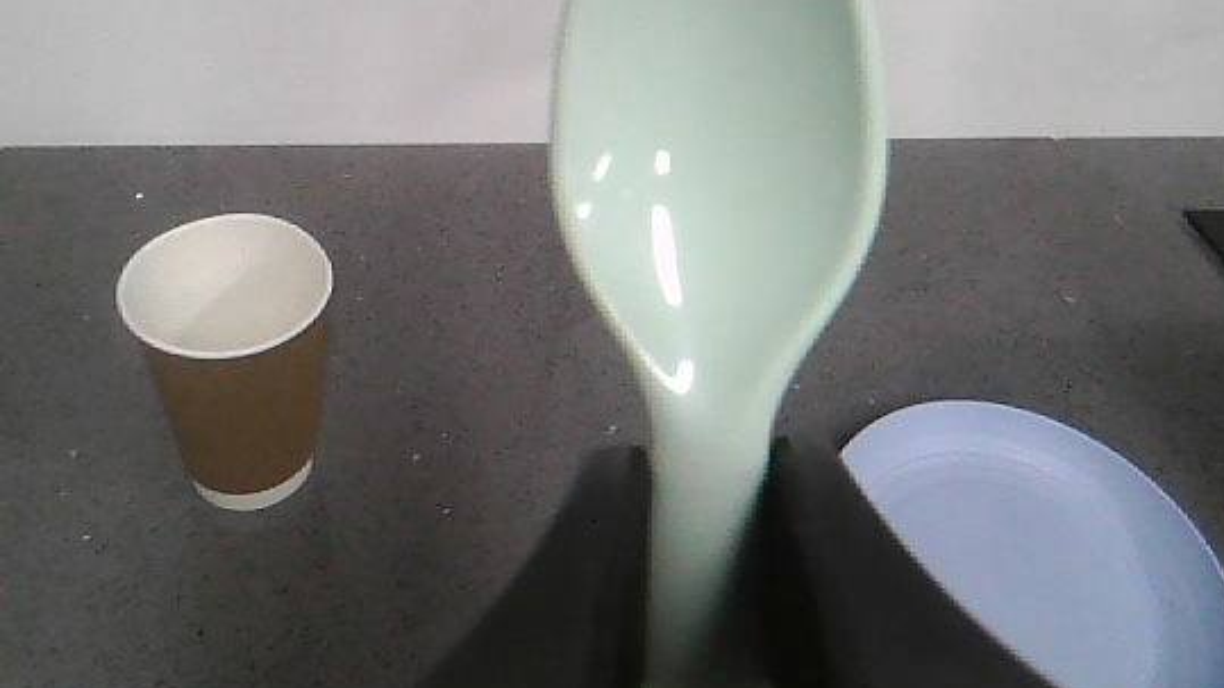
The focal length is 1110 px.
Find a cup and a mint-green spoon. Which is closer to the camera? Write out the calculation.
Cup: pixel (223, 294), depth ≈ 54.3 cm
Mint-green spoon: pixel (718, 146), depth ≈ 12.9 cm
Comparison: 12.9 < 54.3
Closer to the camera: mint-green spoon
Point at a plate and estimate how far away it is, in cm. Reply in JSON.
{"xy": [1041, 532], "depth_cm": 61.6}
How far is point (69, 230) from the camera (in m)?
0.680
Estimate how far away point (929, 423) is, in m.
0.639
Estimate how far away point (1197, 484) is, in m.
0.672
